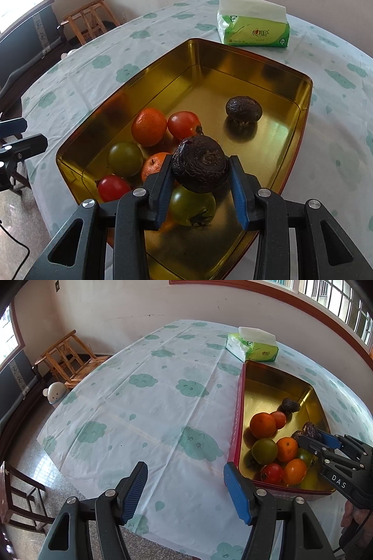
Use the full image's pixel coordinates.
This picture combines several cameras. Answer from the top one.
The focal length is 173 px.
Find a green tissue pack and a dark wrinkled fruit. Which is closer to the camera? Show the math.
Green tissue pack: at (253, 28), depth ≈ 27.0 cm
Dark wrinkled fruit: at (243, 109), depth ≈ 17.4 cm
Depths: 17.4 < 27.0
Closer to the camera: dark wrinkled fruit
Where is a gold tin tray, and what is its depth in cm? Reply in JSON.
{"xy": [256, 70], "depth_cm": 21.0}
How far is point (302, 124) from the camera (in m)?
0.131
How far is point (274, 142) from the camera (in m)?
0.174
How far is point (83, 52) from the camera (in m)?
0.363
